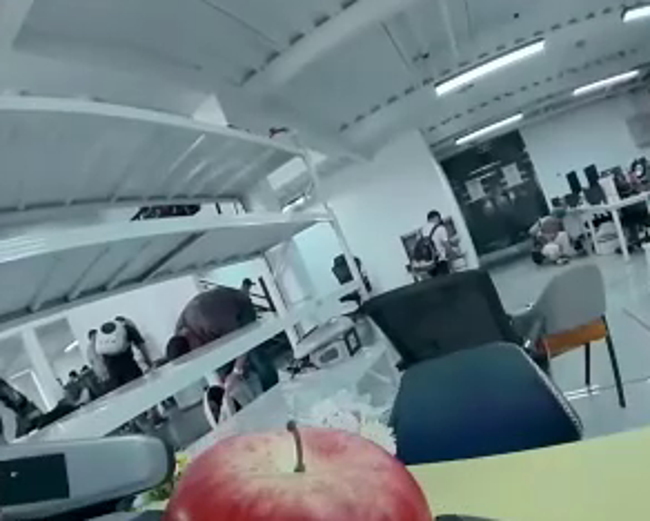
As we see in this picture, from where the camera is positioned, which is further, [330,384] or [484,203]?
[484,203]

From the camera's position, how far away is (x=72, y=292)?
1.086 meters

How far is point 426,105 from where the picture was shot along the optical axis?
4.736 metres

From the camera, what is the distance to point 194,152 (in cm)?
149.8

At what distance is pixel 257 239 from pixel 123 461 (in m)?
1.642

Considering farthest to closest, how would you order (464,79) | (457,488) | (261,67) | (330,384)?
(464,79) > (261,67) > (330,384) > (457,488)

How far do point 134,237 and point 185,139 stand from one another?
661mm

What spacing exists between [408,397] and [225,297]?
1.806 m

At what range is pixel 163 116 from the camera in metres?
1.171

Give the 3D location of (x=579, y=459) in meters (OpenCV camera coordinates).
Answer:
(0.351, 0.239, 0.341)

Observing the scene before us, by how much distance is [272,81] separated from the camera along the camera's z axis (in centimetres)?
277.5

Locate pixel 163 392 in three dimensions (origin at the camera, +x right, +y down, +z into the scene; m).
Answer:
(-0.403, 0.314, 0.728)

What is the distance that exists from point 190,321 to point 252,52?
2.125m

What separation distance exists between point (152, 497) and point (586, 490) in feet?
3.050

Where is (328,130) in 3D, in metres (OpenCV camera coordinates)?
(0.057, -1.747, 4.590)

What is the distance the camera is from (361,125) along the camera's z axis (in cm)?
475.8

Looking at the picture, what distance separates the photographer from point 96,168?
118.5 cm

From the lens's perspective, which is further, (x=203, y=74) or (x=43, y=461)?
(x=203, y=74)

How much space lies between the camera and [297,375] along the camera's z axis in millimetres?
1988

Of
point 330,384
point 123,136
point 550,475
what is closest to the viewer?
point 550,475

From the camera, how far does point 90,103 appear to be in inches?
35.78

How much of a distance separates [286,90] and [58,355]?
6.426m

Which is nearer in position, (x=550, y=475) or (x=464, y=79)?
(x=550, y=475)
